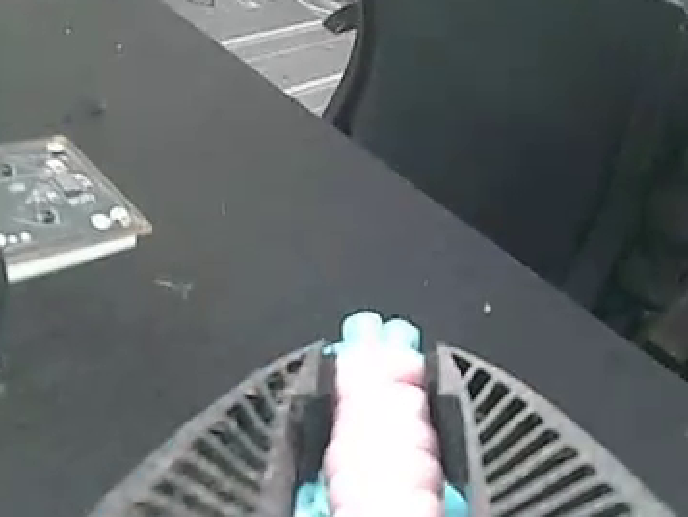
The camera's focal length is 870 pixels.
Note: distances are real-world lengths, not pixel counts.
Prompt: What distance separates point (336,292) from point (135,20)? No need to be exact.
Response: The straight-line distance between point (336,292) and point (135,20) is 0.31 meters.

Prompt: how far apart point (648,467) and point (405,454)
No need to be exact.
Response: As the crow flies, point (648,467) to point (405,454) is 0.38 meters.

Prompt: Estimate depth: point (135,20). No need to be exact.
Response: The distance between the lens and point (135,20) is 0.69 meters.

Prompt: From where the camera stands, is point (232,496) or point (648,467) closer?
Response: When point (232,496) and point (648,467) are compared by distance to the camera, the closer is point (232,496).

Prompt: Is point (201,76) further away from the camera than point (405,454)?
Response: Yes.

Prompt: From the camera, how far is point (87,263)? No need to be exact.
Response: From the viewpoint of this photo, point (87,263) is 0.50 meters away.

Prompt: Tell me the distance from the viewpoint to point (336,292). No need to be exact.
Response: The photo places point (336,292) at a depth of 0.52 meters.

